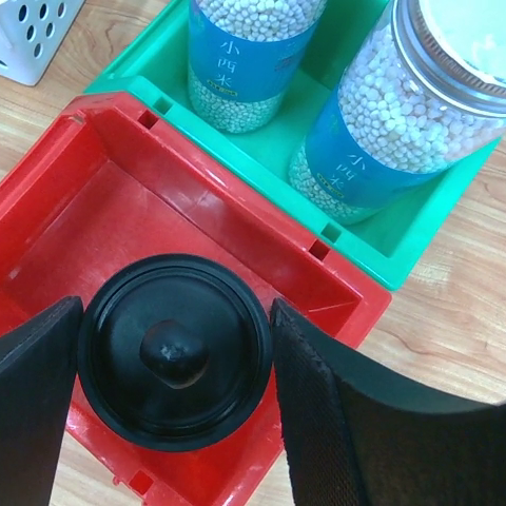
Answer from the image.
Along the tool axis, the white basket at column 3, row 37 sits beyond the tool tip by 14.2 centimetres.
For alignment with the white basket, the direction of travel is left.
